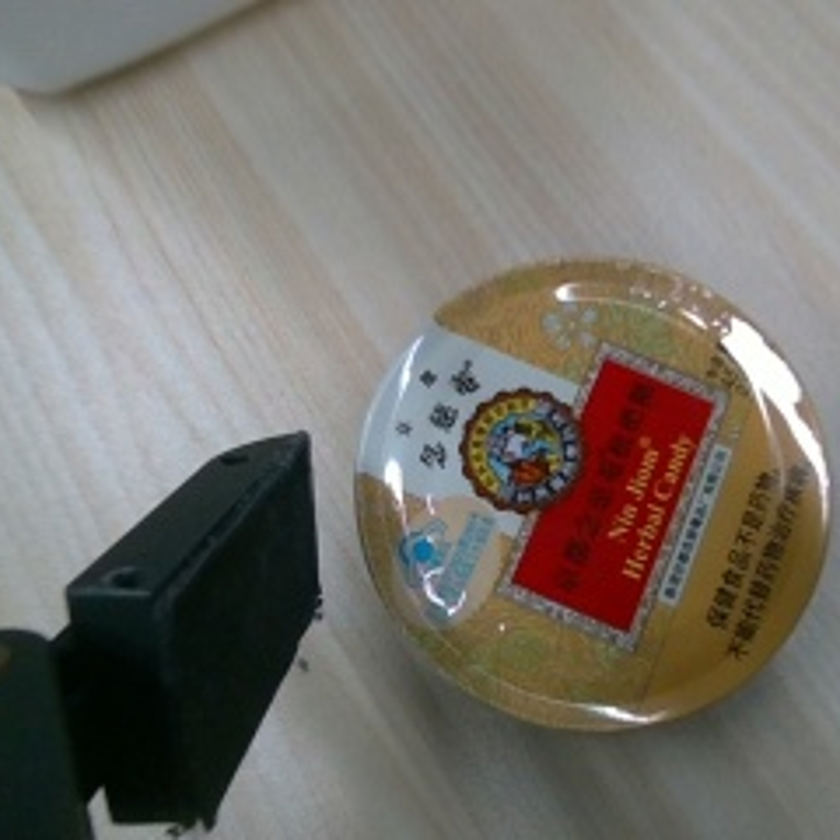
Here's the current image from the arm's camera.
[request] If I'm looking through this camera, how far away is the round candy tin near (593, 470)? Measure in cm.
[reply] ~11.1 cm
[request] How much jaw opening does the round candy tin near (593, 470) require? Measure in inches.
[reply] ~2.7 in
